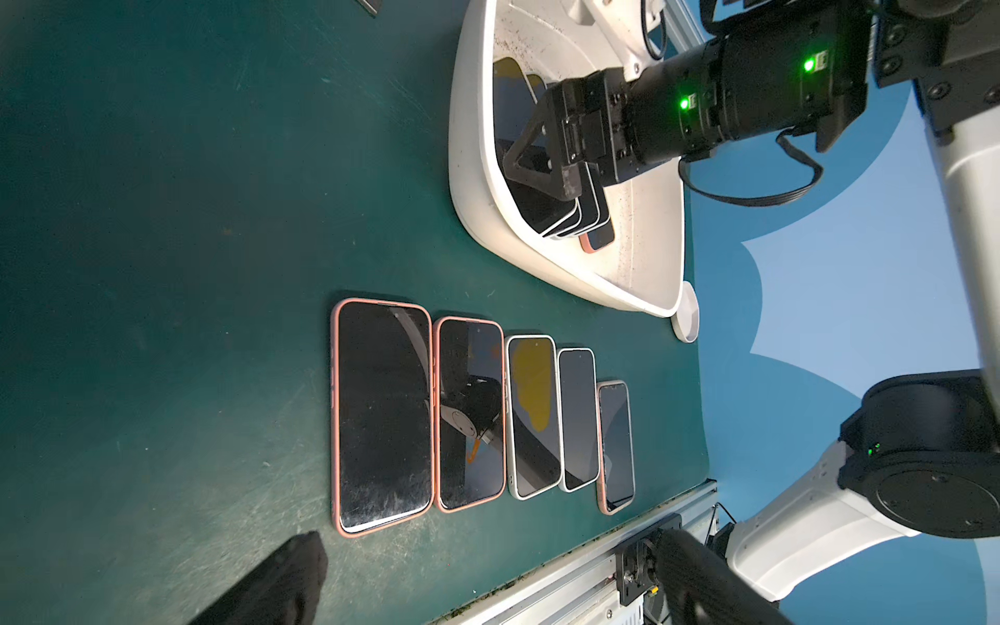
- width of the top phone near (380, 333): 70 mm
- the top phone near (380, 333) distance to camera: 246 mm
